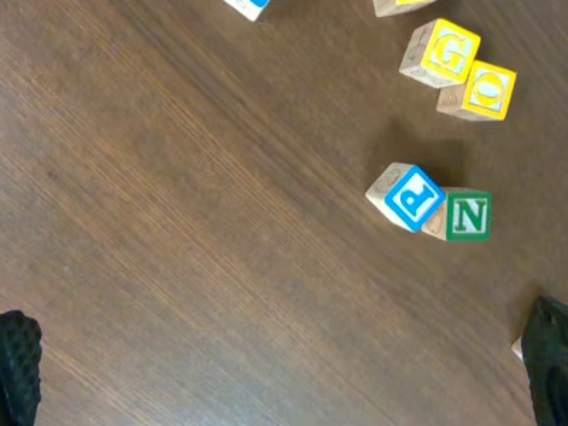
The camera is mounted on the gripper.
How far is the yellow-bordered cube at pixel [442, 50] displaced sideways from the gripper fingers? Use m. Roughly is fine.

Looks like 0.10 meters right.

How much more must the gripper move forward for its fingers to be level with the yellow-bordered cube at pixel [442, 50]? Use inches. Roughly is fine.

Approx. 8 inches.

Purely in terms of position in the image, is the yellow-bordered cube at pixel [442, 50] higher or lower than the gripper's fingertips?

In the image, the yellow-bordered cube at pixel [442, 50] appears higher than the gripper's fingertips.

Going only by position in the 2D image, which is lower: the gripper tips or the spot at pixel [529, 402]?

In the 2D image, the spot at pixel [529, 402] appears lower than the gripper tips.

